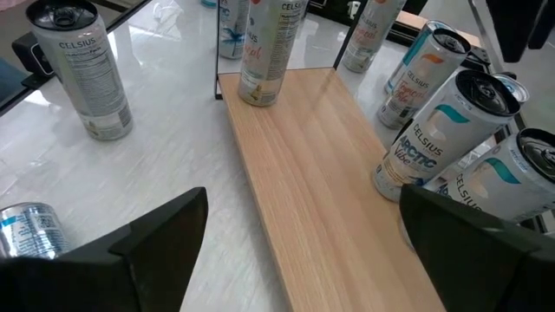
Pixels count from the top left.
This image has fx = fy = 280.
The shelf near [329, 191] lies at roughly 33.0cm from the camera.
In camera coordinates, pixel [222, 290] has a depth of 28.4cm.
The camera sees pixel [174, 241] at a depth of 7.9cm.
The estimated depth of pixel [437, 241] from the camera is 8.6cm.
The z-distance from the camera to pixel [427, 253] is 9.0cm.
Relative to the camera, pixel [24, 89] sits at a depth of 37.9cm.
